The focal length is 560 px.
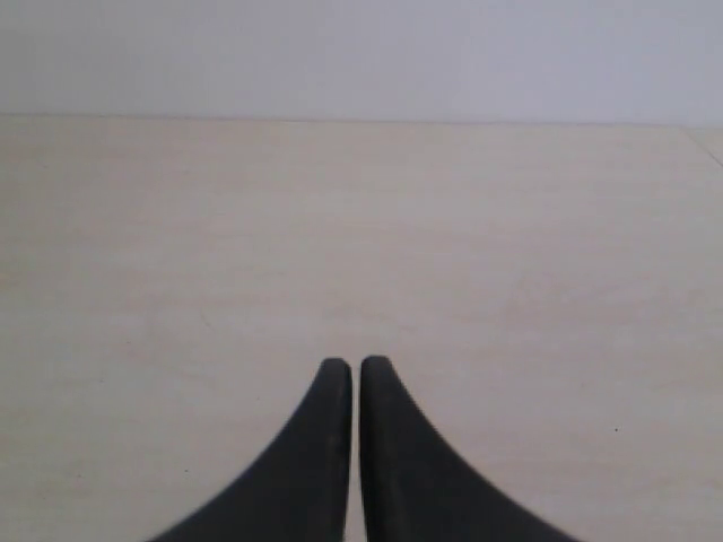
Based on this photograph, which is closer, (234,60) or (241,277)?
(241,277)

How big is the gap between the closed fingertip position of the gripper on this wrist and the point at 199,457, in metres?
0.213

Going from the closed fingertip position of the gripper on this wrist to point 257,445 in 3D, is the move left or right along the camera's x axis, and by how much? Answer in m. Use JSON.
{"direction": "left", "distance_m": 0.055}

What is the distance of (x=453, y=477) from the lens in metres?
0.074

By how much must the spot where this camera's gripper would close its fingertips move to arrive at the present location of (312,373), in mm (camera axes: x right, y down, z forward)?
(-29, 46, 225)

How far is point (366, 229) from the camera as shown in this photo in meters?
0.475

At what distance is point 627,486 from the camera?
11.16 inches

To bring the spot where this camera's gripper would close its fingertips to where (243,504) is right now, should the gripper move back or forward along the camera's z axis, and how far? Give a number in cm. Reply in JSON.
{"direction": "back", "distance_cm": 5.3}

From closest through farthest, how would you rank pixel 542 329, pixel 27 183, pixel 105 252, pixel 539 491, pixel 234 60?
pixel 539 491, pixel 542 329, pixel 105 252, pixel 27 183, pixel 234 60

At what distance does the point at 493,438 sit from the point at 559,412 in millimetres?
43

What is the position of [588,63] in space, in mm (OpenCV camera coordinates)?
(249, -202, 614)

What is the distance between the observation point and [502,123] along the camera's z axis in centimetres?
66.3

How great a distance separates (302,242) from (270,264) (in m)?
0.038

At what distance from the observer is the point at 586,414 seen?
31.9 centimetres

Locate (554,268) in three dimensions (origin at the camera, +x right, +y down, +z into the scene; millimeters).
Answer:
(150, 15, 431)

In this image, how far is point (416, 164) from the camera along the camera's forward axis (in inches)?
22.63

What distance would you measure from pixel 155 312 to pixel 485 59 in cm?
44.0

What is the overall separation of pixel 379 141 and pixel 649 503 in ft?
1.439

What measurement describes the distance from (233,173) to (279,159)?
0.053m

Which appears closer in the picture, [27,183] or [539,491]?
[539,491]

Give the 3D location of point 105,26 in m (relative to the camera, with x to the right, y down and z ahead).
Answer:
(-0.275, -0.241, 0.609)

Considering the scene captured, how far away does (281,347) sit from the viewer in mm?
362

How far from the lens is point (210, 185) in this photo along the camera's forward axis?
0.534 metres

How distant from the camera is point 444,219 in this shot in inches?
19.22

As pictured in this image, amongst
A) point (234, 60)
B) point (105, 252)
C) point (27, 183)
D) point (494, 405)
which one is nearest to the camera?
point (494, 405)

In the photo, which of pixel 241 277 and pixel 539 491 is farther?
pixel 241 277

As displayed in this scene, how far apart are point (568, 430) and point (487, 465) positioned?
0.053m
